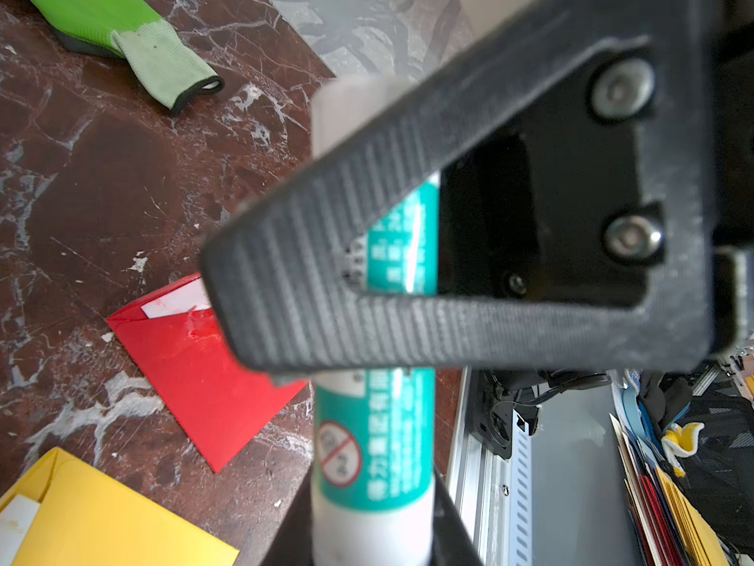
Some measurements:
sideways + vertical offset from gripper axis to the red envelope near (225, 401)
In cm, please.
left by 10.0, then down by 7.4
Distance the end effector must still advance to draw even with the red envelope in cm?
10.2
